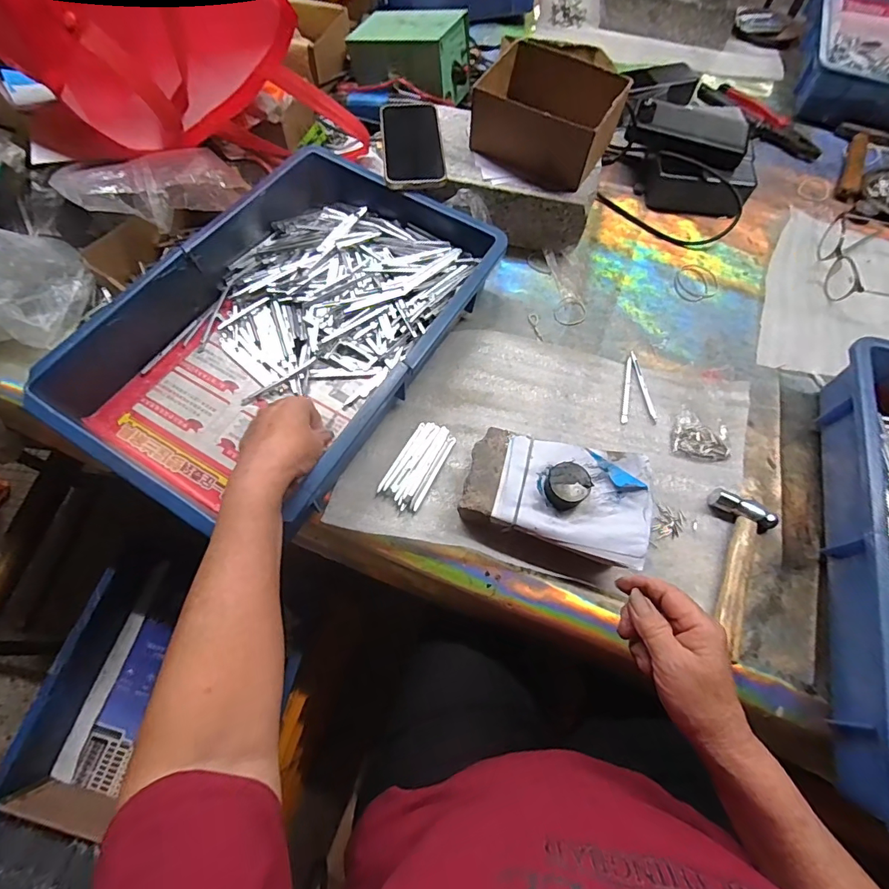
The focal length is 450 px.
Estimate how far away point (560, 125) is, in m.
0.502
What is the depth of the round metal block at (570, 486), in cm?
41.8
